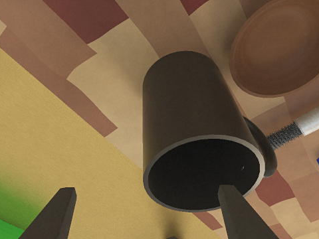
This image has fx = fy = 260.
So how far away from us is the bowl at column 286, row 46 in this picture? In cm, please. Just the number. 22.1
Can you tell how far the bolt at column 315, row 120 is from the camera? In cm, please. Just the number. 25.2
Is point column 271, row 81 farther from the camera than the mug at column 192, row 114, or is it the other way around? point column 271, row 81
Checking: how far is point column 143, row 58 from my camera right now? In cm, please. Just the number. 22.4
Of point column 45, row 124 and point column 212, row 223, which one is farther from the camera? point column 45, row 124
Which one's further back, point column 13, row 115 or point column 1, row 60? point column 13, row 115
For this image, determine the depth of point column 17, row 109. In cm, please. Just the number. 99.6
